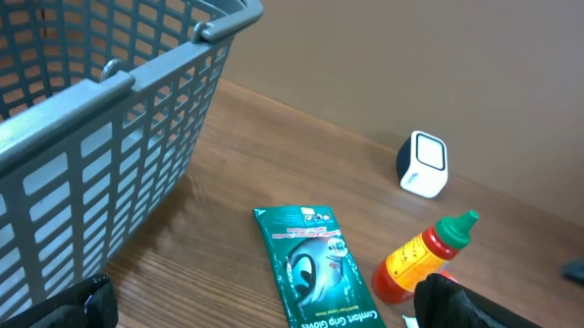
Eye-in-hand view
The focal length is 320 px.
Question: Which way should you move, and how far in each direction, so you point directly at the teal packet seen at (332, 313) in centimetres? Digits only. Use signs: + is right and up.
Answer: [8, -26]

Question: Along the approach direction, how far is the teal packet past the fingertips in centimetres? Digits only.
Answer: 22

